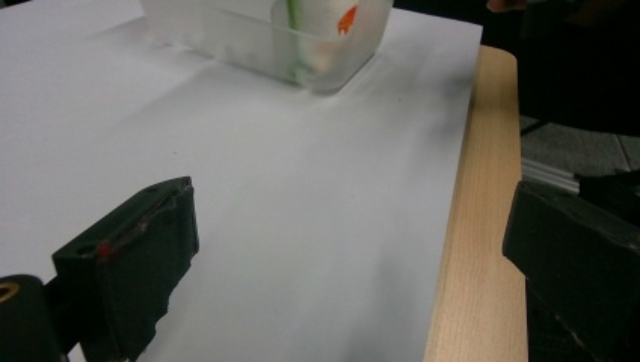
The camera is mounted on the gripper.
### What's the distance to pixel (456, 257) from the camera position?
0.198 meters

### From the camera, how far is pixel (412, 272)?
0.170 meters

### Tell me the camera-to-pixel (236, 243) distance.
0.175 meters

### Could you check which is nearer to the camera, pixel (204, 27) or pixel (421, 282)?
pixel (421, 282)

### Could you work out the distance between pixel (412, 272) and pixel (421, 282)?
0.007 meters

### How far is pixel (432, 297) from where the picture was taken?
0.161 meters

